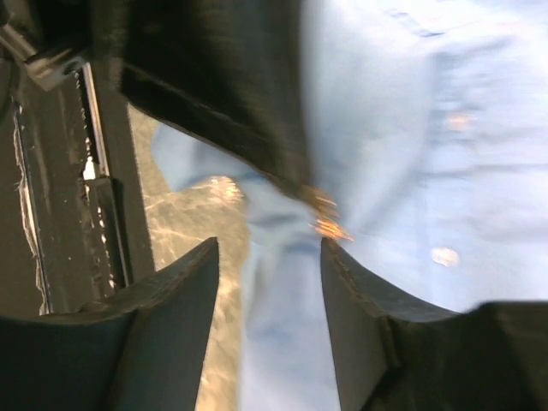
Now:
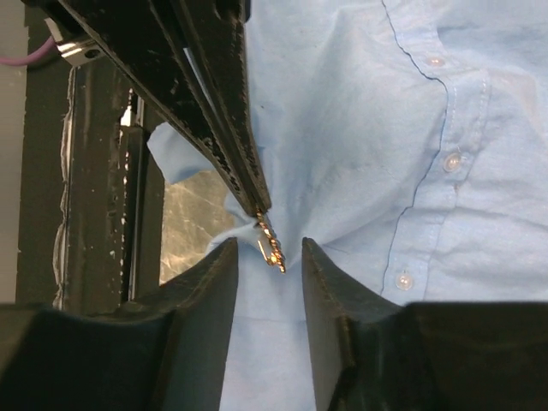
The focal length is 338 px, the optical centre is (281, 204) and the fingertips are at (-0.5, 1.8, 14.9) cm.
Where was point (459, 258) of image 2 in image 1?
[494, 220]
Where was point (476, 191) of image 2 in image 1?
[495, 147]
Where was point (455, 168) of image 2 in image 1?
[465, 127]
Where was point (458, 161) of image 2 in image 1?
[465, 119]
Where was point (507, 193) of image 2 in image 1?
[526, 141]
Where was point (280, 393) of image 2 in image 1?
out of view
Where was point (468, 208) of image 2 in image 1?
[490, 165]
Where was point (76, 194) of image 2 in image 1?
[51, 267]
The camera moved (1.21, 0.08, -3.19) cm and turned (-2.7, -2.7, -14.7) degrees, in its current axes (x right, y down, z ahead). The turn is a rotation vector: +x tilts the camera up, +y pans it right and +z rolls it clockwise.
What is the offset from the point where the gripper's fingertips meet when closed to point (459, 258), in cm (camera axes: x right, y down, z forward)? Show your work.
In image 1: (494, 220)
Lens distortion: small
With the camera's turn undone = (494, 220) rotated by (2.7, 2.7, 14.7) degrees = (506, 261)
Disparity in x = 506 - 459 = 47 px
Pixels from centre = 506 - 281 = 225 px
Depth = (focal length * move right - pixels from centre * move ahead) / disparity = (338 * 1.21 - 225 * (-3.19)) / 47 = (408.98 - (-717.75)) / 47 = 1126.73 / 47 = 24.0 cm
Right of the camera: about 12.8 cm
Down from the camera: about 3.9 cm
Offset = (right, down, depth) - fingertips = (12.8, 3.9, 24.0) - (-0.5, 1.8, 14.9) = (13.3, 2.1, 9.1) cm
Is that point where the fingertips would close? no
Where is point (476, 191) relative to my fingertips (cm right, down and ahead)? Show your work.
In image 1: (495, 147)
Lens distortion: small
With the camera's turn undone = (495, 147) rotated by (2.7, 2.7, 14.7) degrees = (529, 189)
Disparity in x = 529 - 476 = 53 px
Pixels from centre = 529 - 281 = 248 px
Depth = (focal length * move right - pixels from centre * move ahead) / disparity = (338 * 1.21 - 248 * (-3.19)) / 53 = (408.98 - (-791.12)) / 53 = 1200.1 / 53 = 22.6 cm
Right of the camera: about 13.2 cm
Down from the camera: about -0.9 cm
Offset = (right, down, depth) - fingertips = (13.2, -0.9, 22.6) - (-0.5, 1.8, 14.9) = (13.7, -2.7, 7.7) cm
Is that point where the fingertips would close? no
